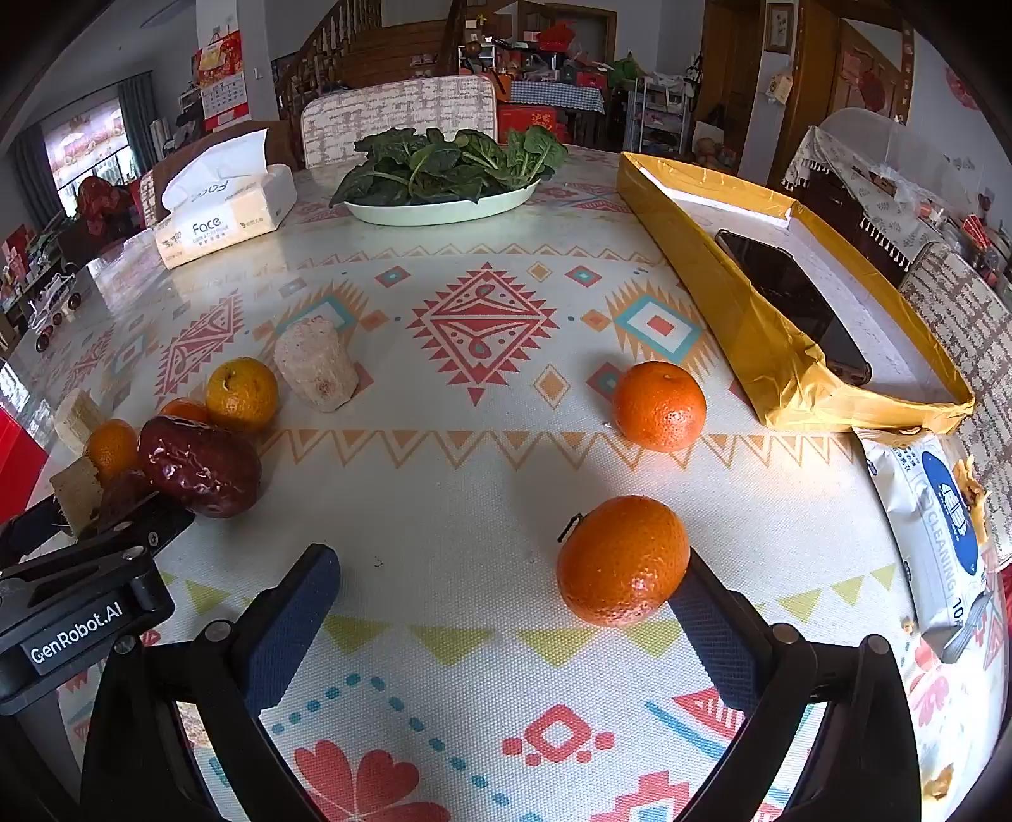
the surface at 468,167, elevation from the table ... 0.046 metres
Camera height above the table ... 0.118 metres
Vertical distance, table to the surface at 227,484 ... 0.023 metres
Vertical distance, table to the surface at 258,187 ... 0.052 metres
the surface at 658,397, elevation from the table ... 0.025 metres
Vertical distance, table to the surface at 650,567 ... 0.033 metres
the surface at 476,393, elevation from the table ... 0.000 metres
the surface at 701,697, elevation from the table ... 0.000 metres
